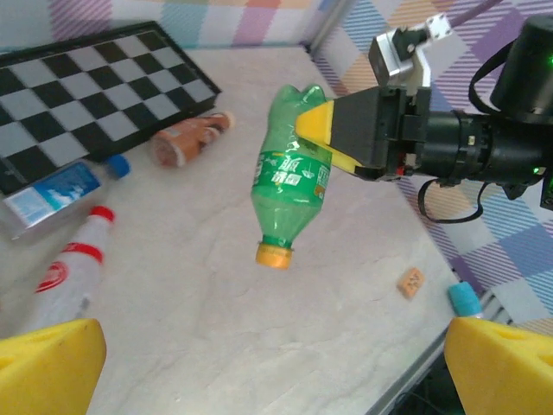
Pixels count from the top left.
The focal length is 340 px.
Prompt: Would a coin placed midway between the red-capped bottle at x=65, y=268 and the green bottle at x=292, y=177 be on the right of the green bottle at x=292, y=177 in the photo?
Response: No.

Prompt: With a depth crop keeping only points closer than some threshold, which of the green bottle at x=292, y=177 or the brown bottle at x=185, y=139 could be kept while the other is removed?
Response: The green bottle.

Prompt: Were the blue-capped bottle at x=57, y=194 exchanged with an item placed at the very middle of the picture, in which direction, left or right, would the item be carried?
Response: Left.

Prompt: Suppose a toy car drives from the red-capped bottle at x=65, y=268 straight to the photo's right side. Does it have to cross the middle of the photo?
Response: Yes.

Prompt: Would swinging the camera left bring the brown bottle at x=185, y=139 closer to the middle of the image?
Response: Yes.

